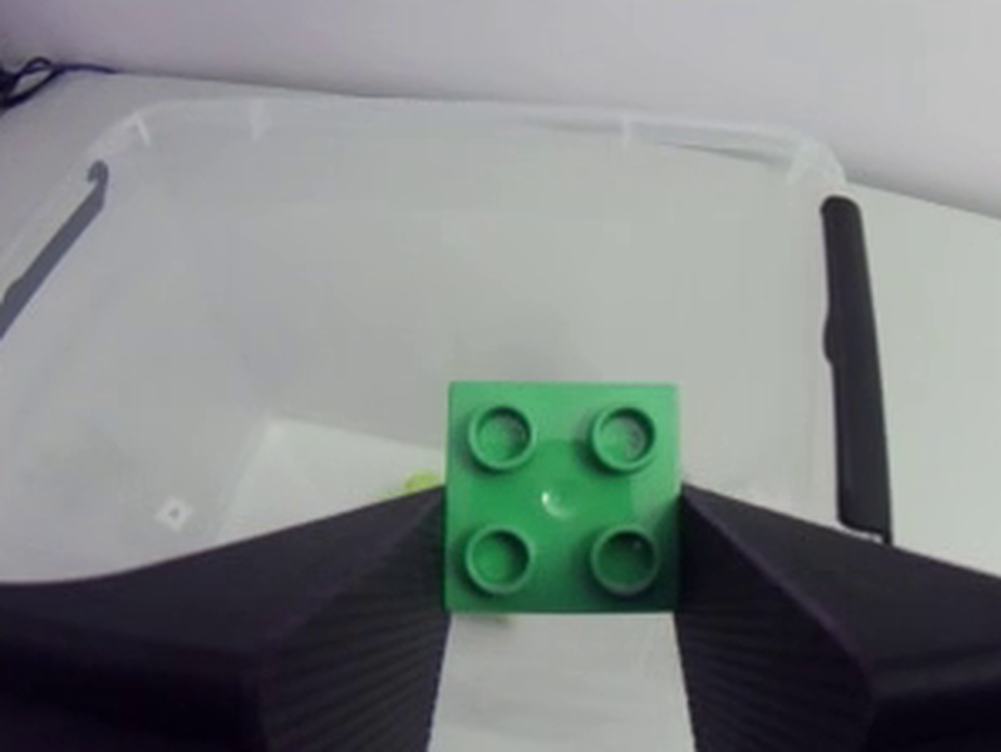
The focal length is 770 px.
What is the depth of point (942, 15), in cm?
40.8
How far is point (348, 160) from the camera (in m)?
0.273
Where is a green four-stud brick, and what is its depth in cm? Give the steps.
Pixel: (561, 494)
Endpoints: (446, 497), (679, 497)
Span in the image = 679 - 446 = 233 px
Actual span ≈ 3.0 cm
Distance from the camera = focal length × actual span / span in the image = 770 × 3.0 / 233 = 9.9 cm
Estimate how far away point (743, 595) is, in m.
0.069
